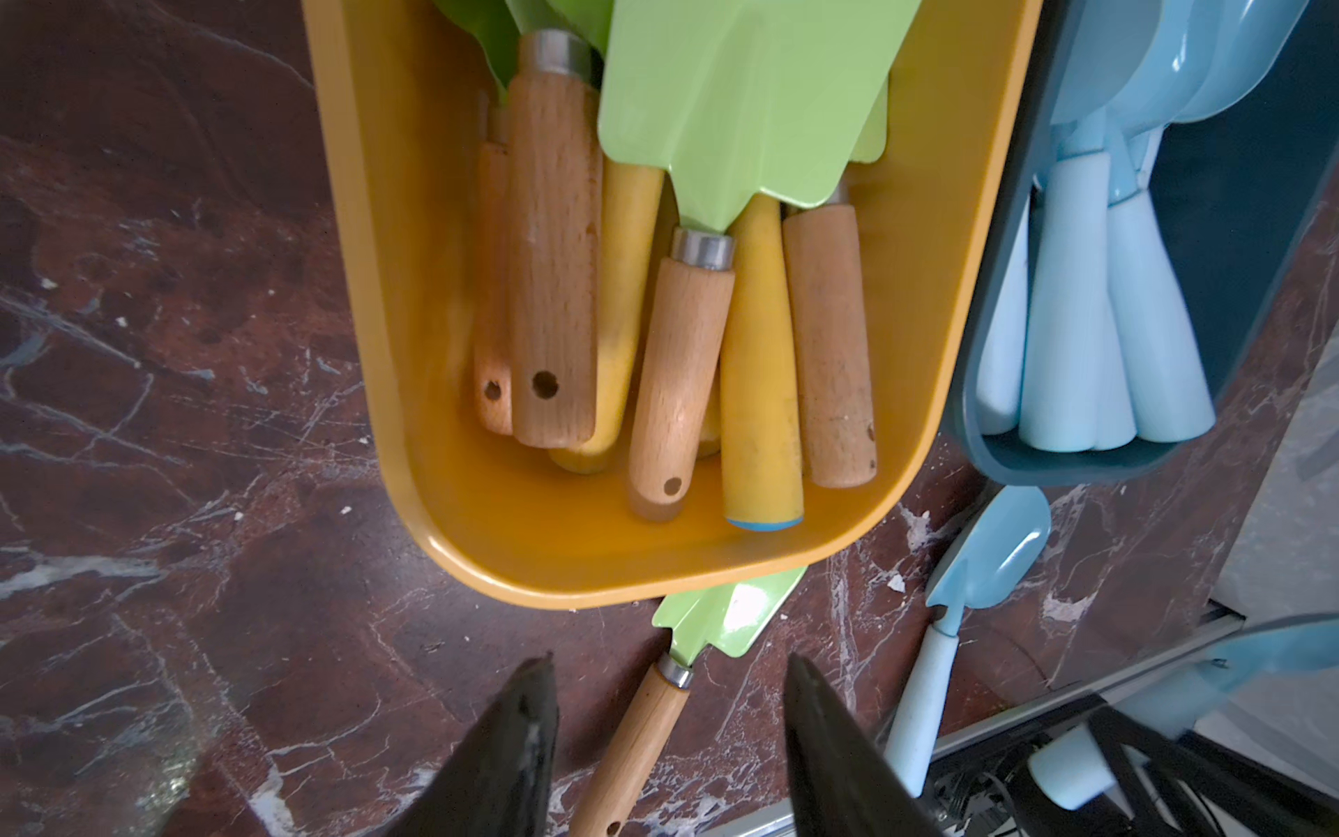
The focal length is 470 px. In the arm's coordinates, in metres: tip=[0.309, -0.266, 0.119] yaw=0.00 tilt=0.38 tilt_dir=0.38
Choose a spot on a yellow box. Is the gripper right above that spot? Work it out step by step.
Yellow box: pixel (537, 533)
Going straight down, the gripper lands at: (594, 511)
Gap right in the image ~ -0.019 m
Gap up in the image ~ 0.001 m
Image right, in the arm's axes = (cos(yaw), sin(yaw)) = (cos(0.00), sin(0.00)) = (1.000, 0.000)
Image up, in the arm's axes = (-sin(yaw), cos(yaw)) = (0.000, 1.000)
Move = gap right * image right + gap up * image up = -0.019 * (1.000, 0.000) + 0.001 * (0.000, 1.000) = (-0.019, 0.001) m
Goal = tip + move = (0.309, -0.266) + (-0.019, 0.001) = (0.290, -0.265) m
Distance to move = sqrt((-0.019)**2 + 0.001**2) = 0.019 m
Lined up (within 0.02 m)? 0.019 < 0.02, so yes
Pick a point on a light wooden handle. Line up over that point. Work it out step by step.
Light wooden handle: pixel (820, 234)
Going straight down, the gripper lands at: (594, 511)
Gap right in the image ~ 0.070 m
Gap up in the image ~ 0.081 m
Image right, in the arm's axes = (cos(yaw), sin(yaw)) = (cos(0.00), sin(0.00)) = (1.000, 0.000)
Image up, in the arm's axes = (-sin(yaw), cos(yaw)) = (0.000, 1.000)
Move = gap right * image right + gap up * image up = 0.070 * (1.000, 0.000) + 0.081 * (0.000, 1.000) = (0.070, 0.081) m
Goal = tip + move = (0.309, -0.266) + (0.070, 0.081) = (0.379, -0.185) m
Distance to move = sqrt(0.070**2 + 0.081**2) = 0.107 m
Lined up before the move (within 0.02 m)? 0.107 >= 0.02, so no
